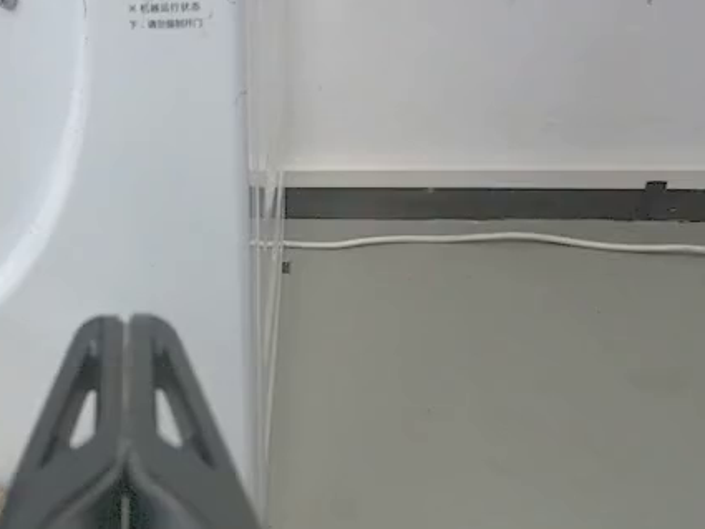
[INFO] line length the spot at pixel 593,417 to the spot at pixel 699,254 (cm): 27.6
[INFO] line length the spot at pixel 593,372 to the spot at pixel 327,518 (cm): 29.8
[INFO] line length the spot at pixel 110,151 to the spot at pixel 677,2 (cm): 69.2
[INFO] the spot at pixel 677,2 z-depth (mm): 882
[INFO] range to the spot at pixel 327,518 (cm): 67.7
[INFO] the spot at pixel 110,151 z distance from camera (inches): 13.7
